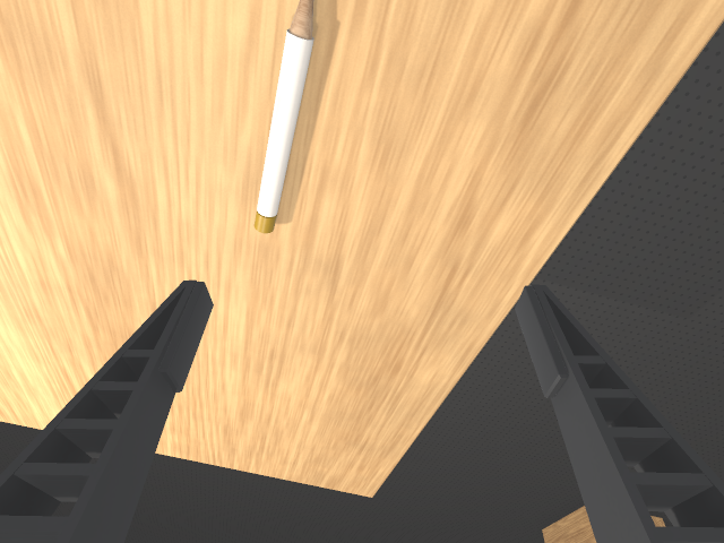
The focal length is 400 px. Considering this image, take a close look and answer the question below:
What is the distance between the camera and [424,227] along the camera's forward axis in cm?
22.9

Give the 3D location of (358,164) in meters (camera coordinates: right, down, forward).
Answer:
(-0.002, -0.056, 0.208)

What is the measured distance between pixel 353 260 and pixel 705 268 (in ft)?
3.96

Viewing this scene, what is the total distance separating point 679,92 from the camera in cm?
78.5

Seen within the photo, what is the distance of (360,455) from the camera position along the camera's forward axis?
41.7 cm

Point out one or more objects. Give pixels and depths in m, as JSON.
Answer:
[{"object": "marker", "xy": [285, 114], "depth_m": 0.183}]

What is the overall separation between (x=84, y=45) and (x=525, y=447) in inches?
76.62

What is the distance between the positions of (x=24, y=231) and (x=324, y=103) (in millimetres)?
222

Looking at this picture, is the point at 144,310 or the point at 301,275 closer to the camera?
the point at 301,275

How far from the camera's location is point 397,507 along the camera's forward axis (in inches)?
89.52

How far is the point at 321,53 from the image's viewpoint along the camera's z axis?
17.6 cm

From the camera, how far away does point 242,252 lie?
25.4cm

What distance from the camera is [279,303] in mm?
281

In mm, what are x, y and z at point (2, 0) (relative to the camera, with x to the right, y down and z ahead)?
(-158, -119, 174)

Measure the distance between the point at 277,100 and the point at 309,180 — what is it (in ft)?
0.15

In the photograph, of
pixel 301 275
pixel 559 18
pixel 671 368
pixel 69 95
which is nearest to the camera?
pixel 559 18

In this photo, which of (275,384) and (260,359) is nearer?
(260,359)

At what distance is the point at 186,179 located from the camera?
0.732 ft
